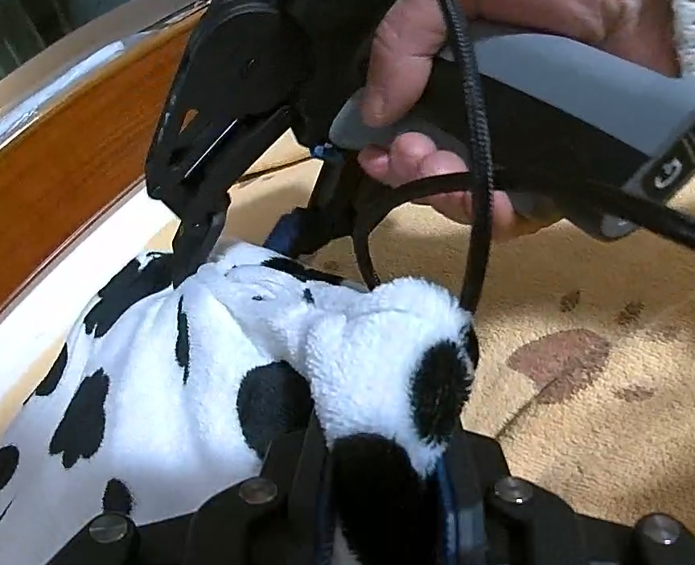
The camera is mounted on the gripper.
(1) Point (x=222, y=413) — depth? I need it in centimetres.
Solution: Depth: 14.5 cm.
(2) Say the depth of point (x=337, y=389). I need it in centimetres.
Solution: Looks like 9.7 cm.
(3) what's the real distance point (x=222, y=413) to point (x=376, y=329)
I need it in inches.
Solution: Estimated: 2.8 in.
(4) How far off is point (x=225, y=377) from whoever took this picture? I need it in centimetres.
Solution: That's 15.2 cm.
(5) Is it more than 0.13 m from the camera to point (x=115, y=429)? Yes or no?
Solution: yes
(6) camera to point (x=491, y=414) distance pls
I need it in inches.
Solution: That's 6.9 in.
